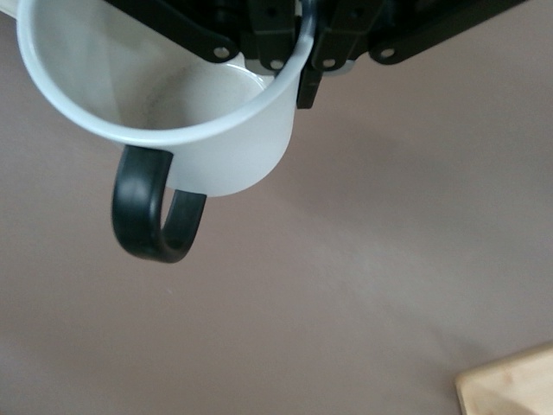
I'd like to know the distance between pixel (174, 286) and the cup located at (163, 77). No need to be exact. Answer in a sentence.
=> The Euclidean distance from pixel (174, 286) to the cup located at (163, 77) measures 26 cm.
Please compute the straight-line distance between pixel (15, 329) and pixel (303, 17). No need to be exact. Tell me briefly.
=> From pixel (15, 329) to pixel (303, 17) it is 44 cm.
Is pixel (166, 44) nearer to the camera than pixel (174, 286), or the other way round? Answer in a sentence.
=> Of pixel (166, 44) and pixel (174, 286), the one nearer the lens is pixel (166, 44).
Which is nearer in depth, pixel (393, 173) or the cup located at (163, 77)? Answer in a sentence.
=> Of the cup located at (163, 77) and pixel (393, 173), the one nearer the lens is the cup located at (163, 77).
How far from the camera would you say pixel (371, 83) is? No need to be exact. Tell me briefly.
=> Looking through the camera, pixel (371, 83) is about 40 cm away.
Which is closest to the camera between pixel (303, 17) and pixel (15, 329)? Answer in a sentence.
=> Between pixel (303, 17) and pixel (15, 329), the one more in the foreground is pixel (303, 17).
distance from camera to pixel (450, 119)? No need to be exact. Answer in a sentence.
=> Relative to the camera, pixel (450, 119) sits at a depth of 41 cm.
